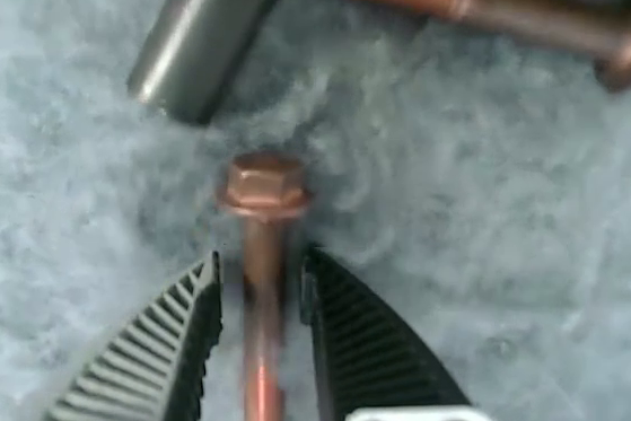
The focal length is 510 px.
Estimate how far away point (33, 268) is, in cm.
11.6
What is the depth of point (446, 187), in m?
0.113
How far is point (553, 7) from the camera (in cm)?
9.5
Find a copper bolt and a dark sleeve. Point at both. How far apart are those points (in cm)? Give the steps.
Copper bolt: pixel (264, 182), depth ≈ 10.5 cm
Dark sleeve: pixel (204, 36), depth ≈ 9.0 cm
Offset across the image ≈ 2.7 cm
Depth offset = 10.5 − 9.0 = 1.5 cm
Distance = √(offset across the image² + depth offset²) = √(2.7² + 1.5²) = 3.1 cm
